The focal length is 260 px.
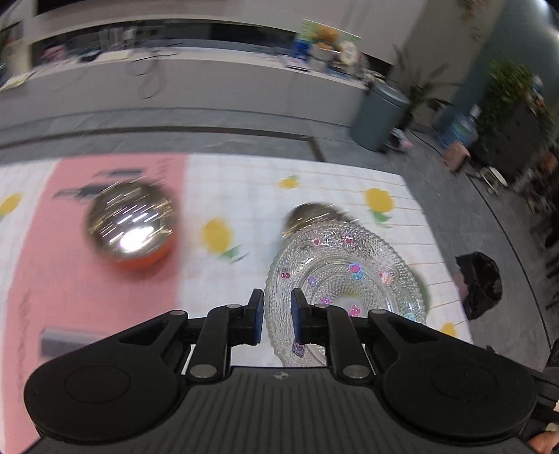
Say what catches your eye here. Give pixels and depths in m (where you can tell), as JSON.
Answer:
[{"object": "grey bin", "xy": [379, 117], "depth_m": 1.306}, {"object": "white lemon-print cloth", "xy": [266, 185], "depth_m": 0.460}, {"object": "clear glass plate", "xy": [343, 278]}, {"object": "pink mat", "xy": [90, 278], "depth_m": 0.282}, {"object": "black bag", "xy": [479, 285], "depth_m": 0.719}]

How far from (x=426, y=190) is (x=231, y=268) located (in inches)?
55.35

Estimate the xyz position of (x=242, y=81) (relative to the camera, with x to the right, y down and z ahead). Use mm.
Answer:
(-198, -801, 1201)

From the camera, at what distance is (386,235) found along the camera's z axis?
0.467 m

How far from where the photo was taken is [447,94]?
164.5 centimetres

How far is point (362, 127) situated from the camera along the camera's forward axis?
141.7 cm

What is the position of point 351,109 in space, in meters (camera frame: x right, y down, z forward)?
(0.441, -0.765, 1.441)

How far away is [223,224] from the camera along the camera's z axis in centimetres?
38.9

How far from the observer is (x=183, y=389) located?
5.2cm

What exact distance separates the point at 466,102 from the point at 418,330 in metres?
2.579

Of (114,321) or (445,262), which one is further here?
(445,262)

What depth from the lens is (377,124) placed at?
1.340 m

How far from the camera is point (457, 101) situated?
1.676 metres

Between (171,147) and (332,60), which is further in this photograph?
(332,60)

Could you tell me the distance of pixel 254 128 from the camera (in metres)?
1.252

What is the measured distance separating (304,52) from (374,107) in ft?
1.778

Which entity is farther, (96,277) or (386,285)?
(96,277)

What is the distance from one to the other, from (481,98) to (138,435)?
276.8 centimetres
